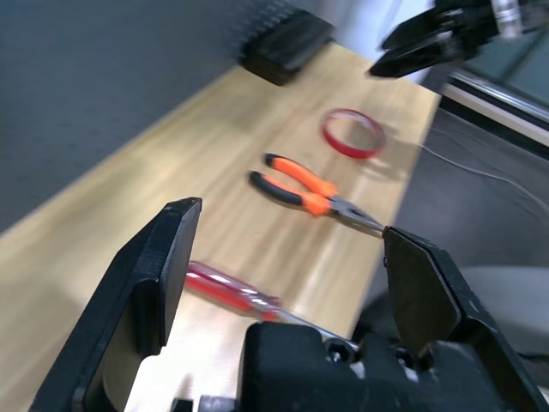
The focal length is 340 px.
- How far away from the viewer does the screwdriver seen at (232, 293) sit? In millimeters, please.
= 280
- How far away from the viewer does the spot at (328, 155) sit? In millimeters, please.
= 420
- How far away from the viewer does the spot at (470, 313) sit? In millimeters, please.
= 81
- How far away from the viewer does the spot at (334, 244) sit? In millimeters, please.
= 339
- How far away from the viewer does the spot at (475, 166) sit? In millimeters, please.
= 1516
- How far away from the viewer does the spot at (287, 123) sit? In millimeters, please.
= 443
